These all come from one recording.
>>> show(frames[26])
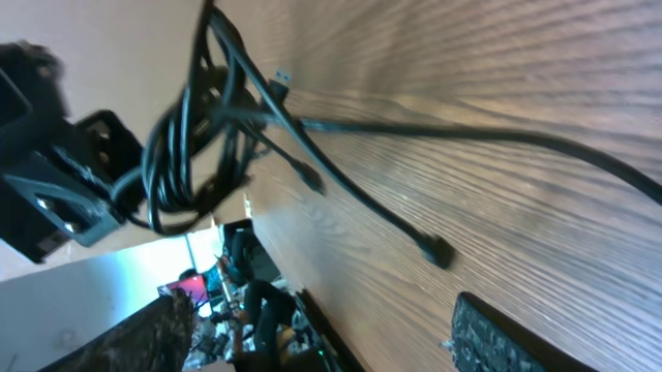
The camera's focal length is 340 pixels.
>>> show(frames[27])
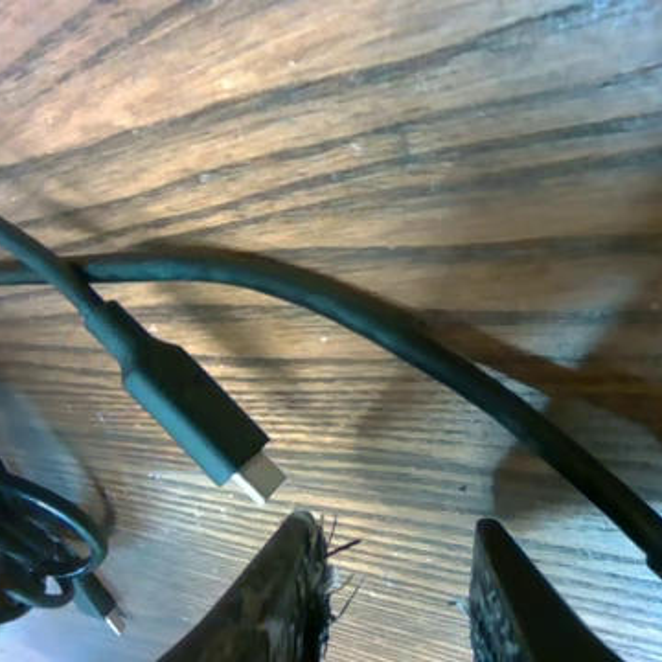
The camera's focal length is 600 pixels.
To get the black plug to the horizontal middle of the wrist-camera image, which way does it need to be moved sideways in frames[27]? right
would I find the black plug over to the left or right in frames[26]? right
